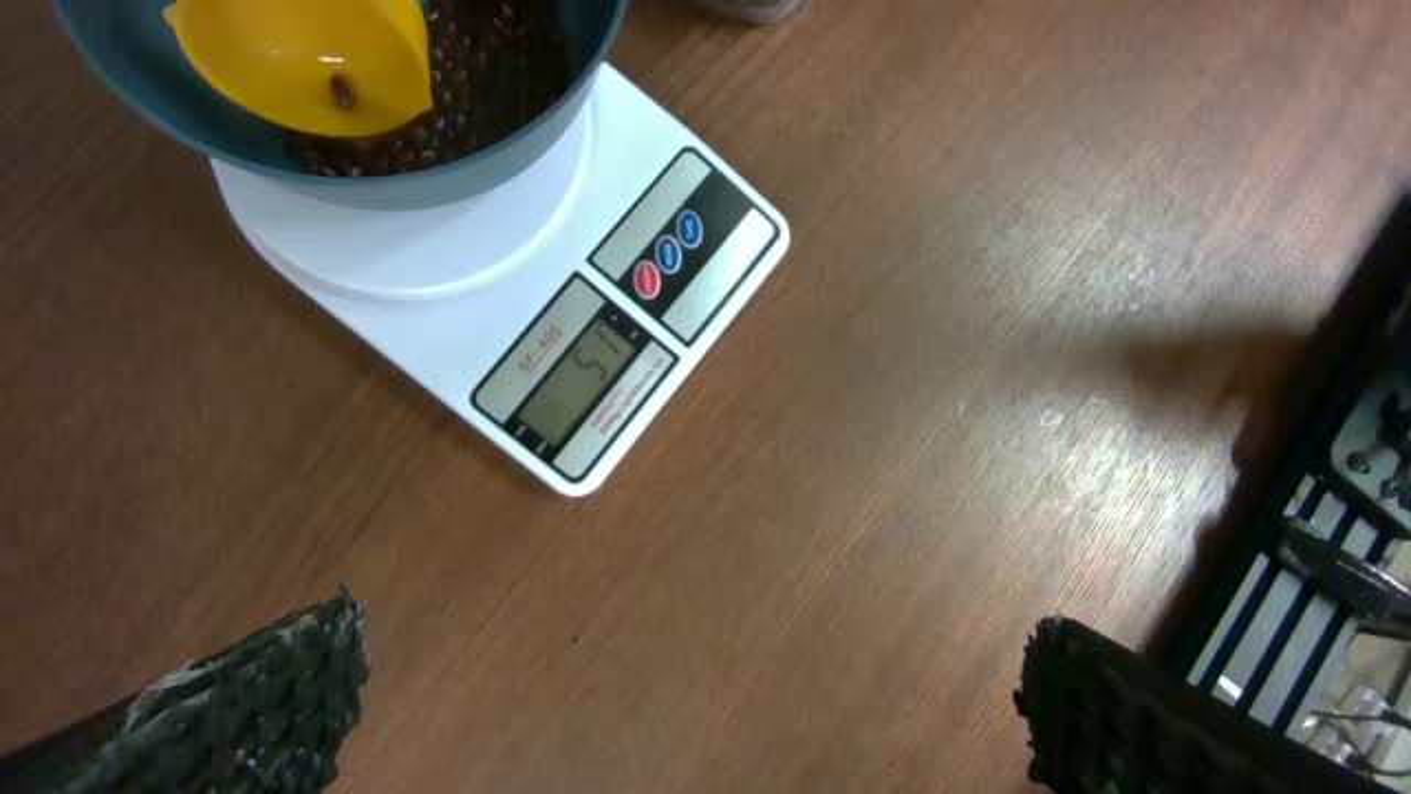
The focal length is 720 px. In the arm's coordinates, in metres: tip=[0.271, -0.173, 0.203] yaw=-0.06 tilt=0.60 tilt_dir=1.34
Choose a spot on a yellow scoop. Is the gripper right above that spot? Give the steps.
Yellow scoop: pixel (316, 62)
Spot straight below the gripper: (643, 545)
Offset right in the picture ≈ -0.104 m
Offset up in the picture ≈ 0.147 m
Picture right, in the arm's axes = (cos(yaw), sin(yaw)) = (cos(-0.06), sin(-0.06)) = (0.998, -0.060)
Picture up, in the arm's axes = (-sin(yaw), cos(yaw)) = (0.060, 0.998)
Move = offset right * picture right + offset up * picture up = -0.104 * (0.998, -0.060) + 0.147 * (0.060, 0.998) = (-0.095, 0.153) m
Target = tip + move = (0.271, -0.173) + (-0.095, 0.153) = (0.176, -0.020) m
Distance to move = sqrt((-0.095)^2 + 0.153^2) = 0.180 m
Lined up (within 0.02 m)? 0.180 >= 0.02, so no
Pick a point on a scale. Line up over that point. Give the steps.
Scale: pixel (545, 296)
Spot straight below the gripper: (643, 545)
Offset right in the picture ≈ -0.042 m
Offset up in the picture ≈ 0.101 m
Picture right, in the arm's axes = (cos(yaw), sin(yaw)) = (cos(-0.06), sin(-0.06)) = (0.998, -0.060)
Picture up, in the arm's axes = (-sin(yaw), cos(yaw)) = (0.060, 0.998)
Move = offset right * picture right + offset up * picture up = -0.042 * (0.998, -0.060) + 0.101 * (0.060, 0.998) = (-0.036, 0.103) m
Target = tip + move = (0.271, -0.173) + (-0.036, 0.103) = (0.235, -0.070) m
Distance to move = sqrt((-0.036)^2 + 0.103^2) = 0.109 m
Lined up already (within 0.02 m)? 0.109 >= 0.02, so no
